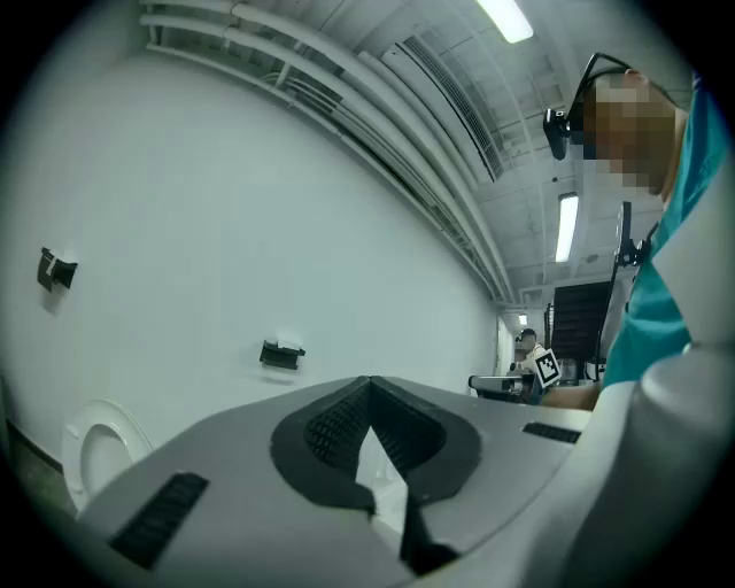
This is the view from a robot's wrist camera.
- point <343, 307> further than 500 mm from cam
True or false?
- true
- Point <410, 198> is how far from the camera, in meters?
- Maybe 1.380 m.
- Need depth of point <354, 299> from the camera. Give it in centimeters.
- Roughly 100.5 cm from the viewpoint.
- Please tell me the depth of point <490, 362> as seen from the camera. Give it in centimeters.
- Looks like 312.7 cm.
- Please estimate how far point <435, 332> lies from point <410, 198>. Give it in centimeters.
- They're about 125.7 cm apart.
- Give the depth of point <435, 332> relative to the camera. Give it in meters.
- The depth is 1.579 m.
